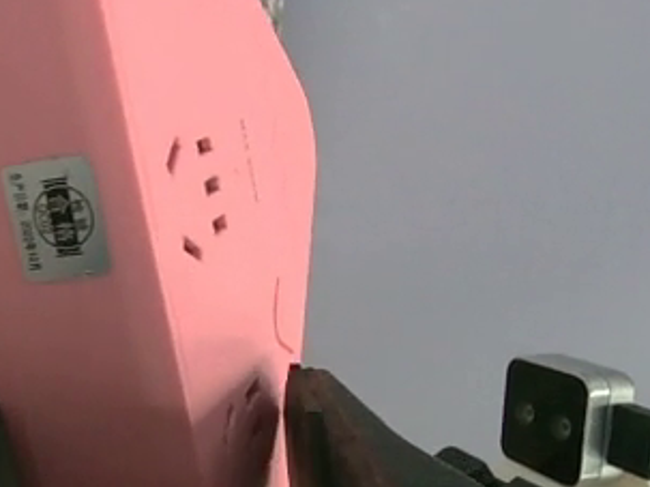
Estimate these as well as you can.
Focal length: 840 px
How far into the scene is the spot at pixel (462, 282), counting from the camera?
About 735 millimetres from the camera.
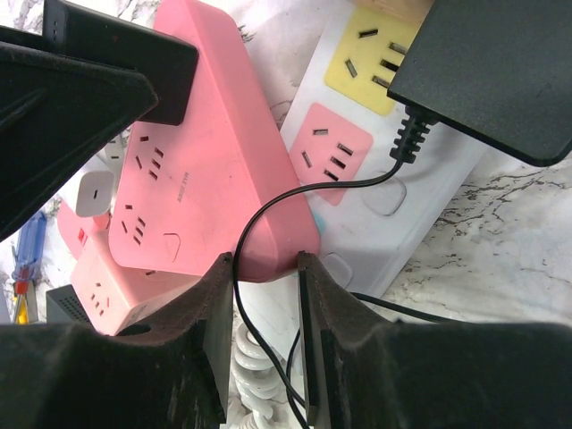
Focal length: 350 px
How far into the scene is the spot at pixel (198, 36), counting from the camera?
About 143 millimetres from the camera.
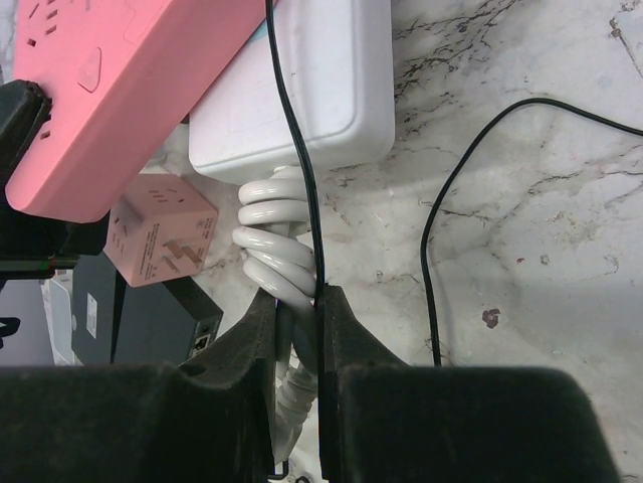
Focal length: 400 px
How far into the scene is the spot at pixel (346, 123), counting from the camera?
About 119 millimetres from the camera.
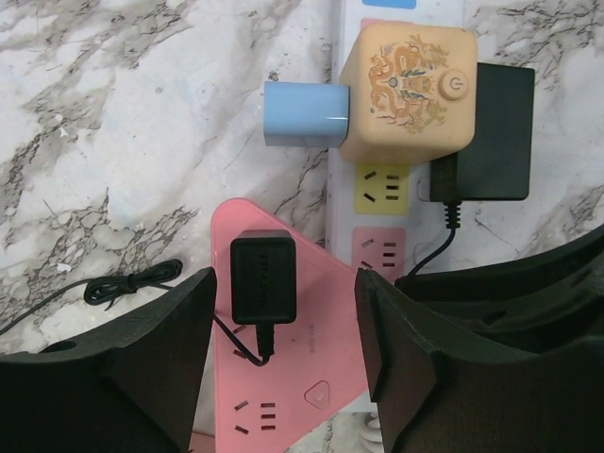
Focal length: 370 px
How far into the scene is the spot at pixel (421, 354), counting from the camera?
About 75 millimetres from the camera.
